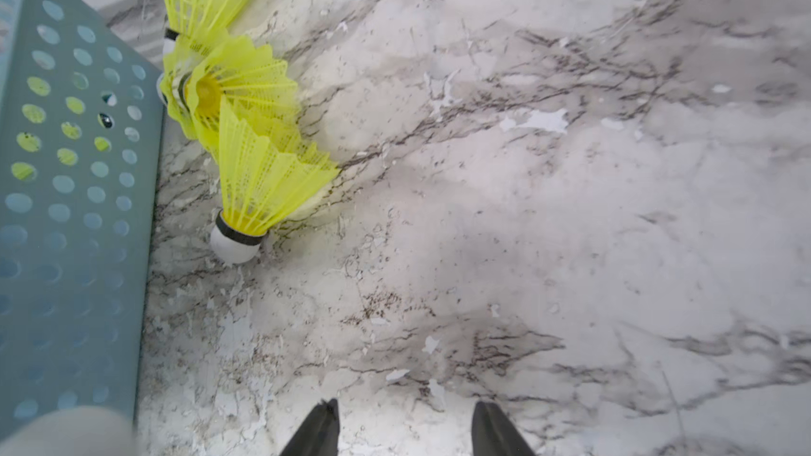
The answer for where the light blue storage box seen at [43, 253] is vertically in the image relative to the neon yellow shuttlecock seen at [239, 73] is down.
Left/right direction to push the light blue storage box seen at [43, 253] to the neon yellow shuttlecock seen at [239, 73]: right.
